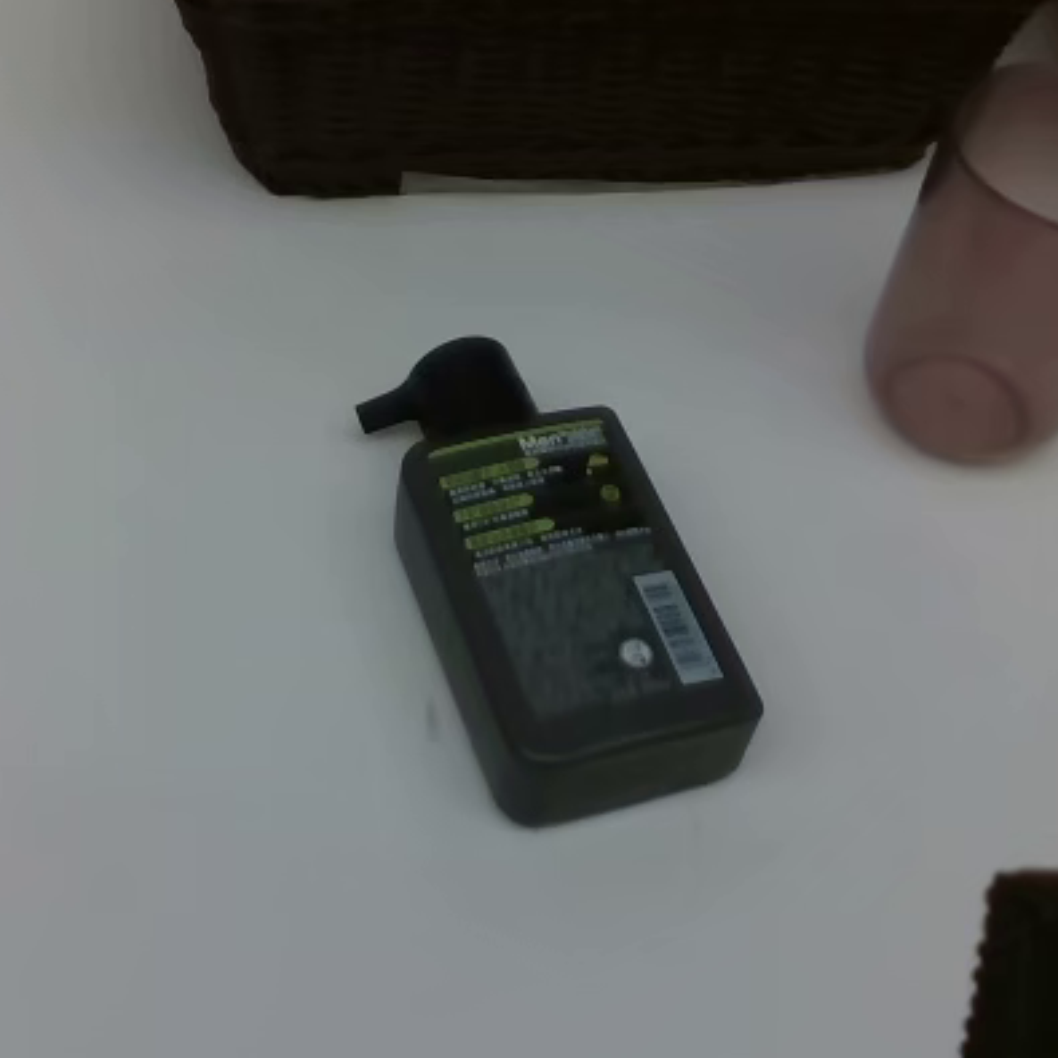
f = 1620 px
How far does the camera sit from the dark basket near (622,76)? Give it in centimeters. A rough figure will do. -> 50cm
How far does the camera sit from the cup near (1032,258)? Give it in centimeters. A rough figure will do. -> 41cm
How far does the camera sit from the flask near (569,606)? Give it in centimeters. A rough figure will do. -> 40cm
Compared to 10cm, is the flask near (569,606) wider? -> No
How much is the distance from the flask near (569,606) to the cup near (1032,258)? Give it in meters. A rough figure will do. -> 0.15m
